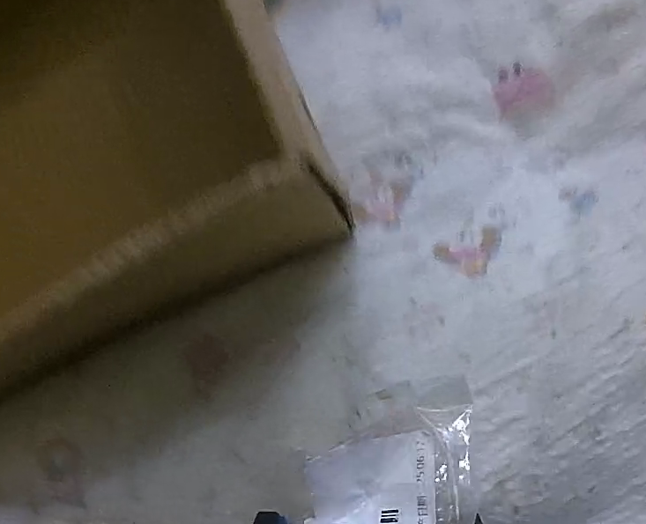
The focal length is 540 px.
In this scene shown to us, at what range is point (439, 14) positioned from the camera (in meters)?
0.190

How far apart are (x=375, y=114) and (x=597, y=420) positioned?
4.56 inches

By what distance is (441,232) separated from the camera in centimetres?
14.3

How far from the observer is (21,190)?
0.195 metres

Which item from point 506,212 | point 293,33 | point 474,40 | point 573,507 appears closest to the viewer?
point 573,507

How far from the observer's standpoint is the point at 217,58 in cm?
18.3

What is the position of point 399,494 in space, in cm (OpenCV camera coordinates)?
(1.5, 4.5, 9.7)

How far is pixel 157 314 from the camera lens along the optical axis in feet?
0.521

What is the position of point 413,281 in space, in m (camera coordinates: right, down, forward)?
(0.023, 0.005, 0.138)

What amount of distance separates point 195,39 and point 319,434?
5.78 inches

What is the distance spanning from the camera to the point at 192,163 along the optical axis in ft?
0.590

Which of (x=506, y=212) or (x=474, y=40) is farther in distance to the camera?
(x=474, y=40)

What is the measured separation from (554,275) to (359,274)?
0.169 ft

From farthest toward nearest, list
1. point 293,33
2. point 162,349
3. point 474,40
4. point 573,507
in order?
point 293,33 > point 474,40 > point 162,349 > point 573,507

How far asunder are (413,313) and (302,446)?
0.142ft

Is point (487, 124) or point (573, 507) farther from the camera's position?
point (487, 124)

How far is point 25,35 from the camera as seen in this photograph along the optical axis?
20.9 centimetres

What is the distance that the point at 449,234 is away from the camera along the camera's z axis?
0.141 metres

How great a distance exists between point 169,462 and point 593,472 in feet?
0.367

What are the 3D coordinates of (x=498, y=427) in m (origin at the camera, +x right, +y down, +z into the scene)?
(0.038, 0.035, 0.110)

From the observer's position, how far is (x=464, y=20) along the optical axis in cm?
18.7

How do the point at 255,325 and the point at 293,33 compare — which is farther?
the point at 293,33

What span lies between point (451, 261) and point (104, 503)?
0.404ft
